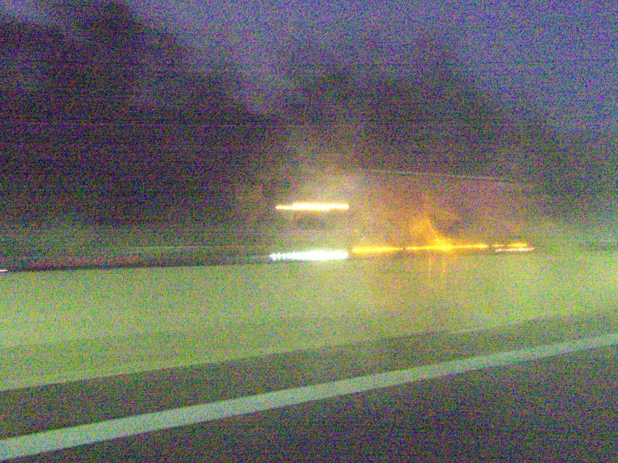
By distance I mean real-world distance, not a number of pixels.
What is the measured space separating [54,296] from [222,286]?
1.57 m

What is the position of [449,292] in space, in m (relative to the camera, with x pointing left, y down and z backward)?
(-1.89, 0.78, -6.82)

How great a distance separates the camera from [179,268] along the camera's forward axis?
199 inches

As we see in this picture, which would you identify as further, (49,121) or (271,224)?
(49,121)

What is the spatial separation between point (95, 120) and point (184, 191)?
6.80 metres

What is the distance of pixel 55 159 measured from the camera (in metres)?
30.8

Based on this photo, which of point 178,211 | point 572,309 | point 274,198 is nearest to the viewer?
point 572,309

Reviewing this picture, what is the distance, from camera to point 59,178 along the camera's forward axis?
28.5 m

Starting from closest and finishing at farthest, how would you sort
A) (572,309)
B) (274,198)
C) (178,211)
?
(572,309) < (178,211) < (274,198)

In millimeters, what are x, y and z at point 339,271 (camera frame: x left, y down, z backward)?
(-356, 454, -5958)

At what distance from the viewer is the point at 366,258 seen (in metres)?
6.15

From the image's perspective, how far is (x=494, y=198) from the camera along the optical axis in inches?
965

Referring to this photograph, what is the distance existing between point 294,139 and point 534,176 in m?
25.4

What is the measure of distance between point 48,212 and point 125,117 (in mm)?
14626

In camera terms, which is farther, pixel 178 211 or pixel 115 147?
pixel 115 147

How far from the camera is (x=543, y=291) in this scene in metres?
7.60

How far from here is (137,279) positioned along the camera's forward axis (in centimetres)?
487

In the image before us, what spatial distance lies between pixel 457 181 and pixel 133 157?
79.2ft

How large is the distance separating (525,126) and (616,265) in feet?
185

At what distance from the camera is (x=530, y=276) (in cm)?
759

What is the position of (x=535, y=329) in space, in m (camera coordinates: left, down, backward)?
(-2.84, 1.18, -6.40)

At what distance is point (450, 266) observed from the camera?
6.86 m
